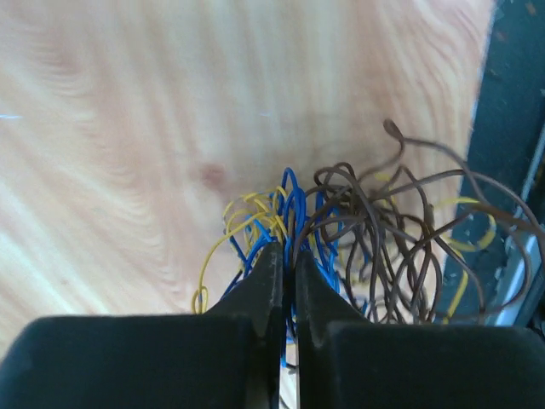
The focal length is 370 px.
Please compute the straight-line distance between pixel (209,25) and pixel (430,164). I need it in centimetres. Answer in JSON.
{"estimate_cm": 10.6}

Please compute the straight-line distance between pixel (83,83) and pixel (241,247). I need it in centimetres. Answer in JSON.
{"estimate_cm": 11.0}

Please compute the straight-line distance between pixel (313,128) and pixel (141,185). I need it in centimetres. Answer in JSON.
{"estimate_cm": 9.5}

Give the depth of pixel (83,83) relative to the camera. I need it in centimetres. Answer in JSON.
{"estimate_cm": 15.9}

